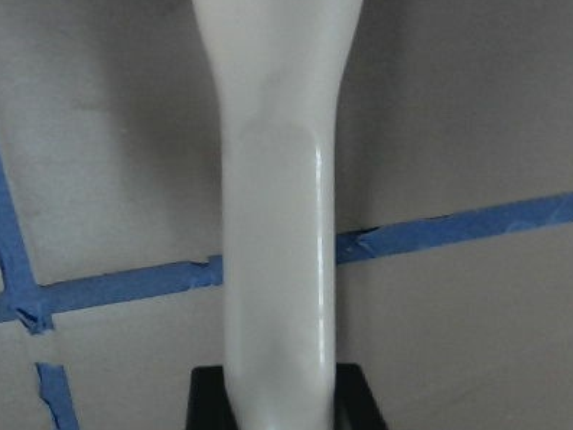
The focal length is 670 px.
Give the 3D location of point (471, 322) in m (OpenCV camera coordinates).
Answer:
(0.057, 0.033, 0.219)

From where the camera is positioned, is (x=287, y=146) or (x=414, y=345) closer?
(x=287, y=146)

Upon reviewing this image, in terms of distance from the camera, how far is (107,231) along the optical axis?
19.0 cm

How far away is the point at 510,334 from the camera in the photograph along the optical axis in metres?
0.223

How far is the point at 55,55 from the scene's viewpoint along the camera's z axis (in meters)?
0.170

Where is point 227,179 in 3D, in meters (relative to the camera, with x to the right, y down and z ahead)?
(-0.012, -0.007, 0.133)

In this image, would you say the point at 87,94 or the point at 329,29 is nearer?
the point at 329,29

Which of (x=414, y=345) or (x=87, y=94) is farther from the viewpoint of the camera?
(x=414, y=345)

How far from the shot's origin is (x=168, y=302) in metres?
0.201

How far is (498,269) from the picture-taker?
214 millimetres

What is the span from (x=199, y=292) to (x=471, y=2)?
0.113 metres

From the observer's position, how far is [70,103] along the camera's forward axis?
0.175 m

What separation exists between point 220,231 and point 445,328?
0.078m

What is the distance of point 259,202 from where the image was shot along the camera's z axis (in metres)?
0.132

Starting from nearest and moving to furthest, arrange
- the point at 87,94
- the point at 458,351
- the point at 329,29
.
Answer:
the point at 329,29 → the point at 87,94 → the point at 458,351

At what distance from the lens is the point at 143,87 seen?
17.7 cm

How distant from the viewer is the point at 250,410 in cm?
13.8

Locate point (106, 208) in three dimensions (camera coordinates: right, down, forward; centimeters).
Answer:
(-5.1, -0.2, 18.7)

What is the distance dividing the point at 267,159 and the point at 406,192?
8.0cm

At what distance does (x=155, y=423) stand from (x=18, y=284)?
0.204 feet

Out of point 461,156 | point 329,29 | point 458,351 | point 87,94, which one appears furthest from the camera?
point 458,351

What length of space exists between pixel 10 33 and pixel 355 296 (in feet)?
0.410

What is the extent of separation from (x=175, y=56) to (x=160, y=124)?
0.019m
